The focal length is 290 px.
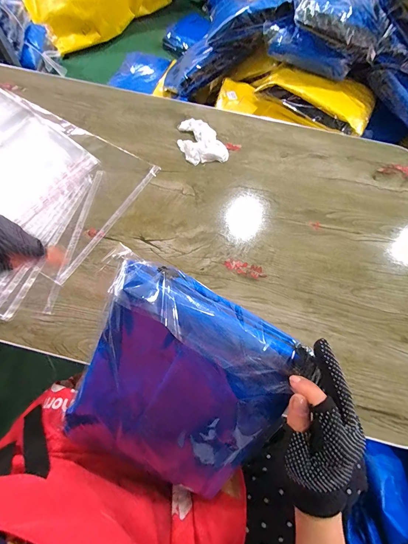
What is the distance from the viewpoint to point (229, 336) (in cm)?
28.0

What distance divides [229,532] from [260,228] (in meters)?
0.461

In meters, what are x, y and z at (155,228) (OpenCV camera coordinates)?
(-0.090, -0.081, 0.537)

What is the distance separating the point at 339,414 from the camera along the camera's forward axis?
24.3cm

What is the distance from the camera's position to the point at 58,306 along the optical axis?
18.69 inches

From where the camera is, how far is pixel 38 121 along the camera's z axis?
628mm

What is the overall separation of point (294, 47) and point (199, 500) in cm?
112.9

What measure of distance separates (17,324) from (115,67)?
1560 millimetres

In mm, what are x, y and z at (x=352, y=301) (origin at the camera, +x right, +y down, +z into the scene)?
(256, 51, 498)

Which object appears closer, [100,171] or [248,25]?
[100,171]

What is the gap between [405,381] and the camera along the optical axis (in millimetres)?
452

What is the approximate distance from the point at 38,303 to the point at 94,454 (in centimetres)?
25.3

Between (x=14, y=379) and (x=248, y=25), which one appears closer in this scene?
(x=14, y=379)

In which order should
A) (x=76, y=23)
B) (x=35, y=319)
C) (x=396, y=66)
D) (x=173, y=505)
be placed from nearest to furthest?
1. (x=173, y=505)
2. (x=35, y=319)
3. (x=396, y=66)
4. (x=76, y=23)

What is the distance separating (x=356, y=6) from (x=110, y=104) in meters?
0.742

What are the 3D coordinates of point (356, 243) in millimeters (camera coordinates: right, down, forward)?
(287, -53, 543)

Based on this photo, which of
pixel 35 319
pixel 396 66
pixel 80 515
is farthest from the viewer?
pixel 396 66

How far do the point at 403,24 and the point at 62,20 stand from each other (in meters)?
1.398

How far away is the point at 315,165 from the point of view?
0.609m

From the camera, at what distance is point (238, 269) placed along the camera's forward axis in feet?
1.679

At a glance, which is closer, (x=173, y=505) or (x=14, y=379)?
(x=173, y=505)

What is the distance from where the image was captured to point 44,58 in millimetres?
1244

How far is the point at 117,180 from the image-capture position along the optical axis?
57.7cm
